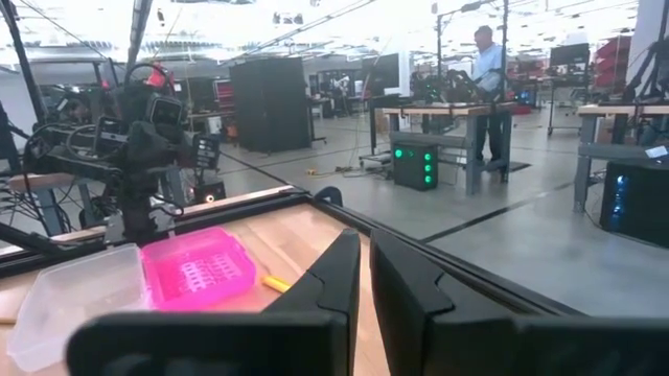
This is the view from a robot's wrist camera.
In this image, the depth of point 411,233 is roughly 2.63 m.
Measured from the camera, the farther of point 446,159 and point 396,208 is point 446,159.
Point 181,113 is at a depth of 0.57 m.
From the camera, point 614,195 is more distant than point 283,279 by 1.91 m.
The distance between the lens and point 305,137 is 5.50 m.
The distance separating point 305,137 and point 411,233 is roughly 3.28 m.
